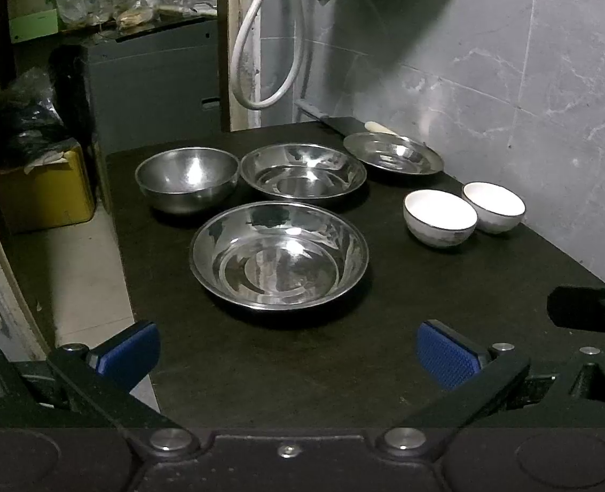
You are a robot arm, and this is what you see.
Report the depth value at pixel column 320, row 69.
around 84.6 centimeters
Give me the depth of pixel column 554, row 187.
around 44.2 centimeters
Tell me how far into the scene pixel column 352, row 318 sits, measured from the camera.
around 34.8 centimeters
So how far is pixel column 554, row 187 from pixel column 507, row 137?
around 9.8 centimeters
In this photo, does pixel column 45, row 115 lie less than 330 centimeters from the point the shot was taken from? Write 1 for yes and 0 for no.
1
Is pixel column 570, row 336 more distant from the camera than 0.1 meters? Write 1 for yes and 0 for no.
1
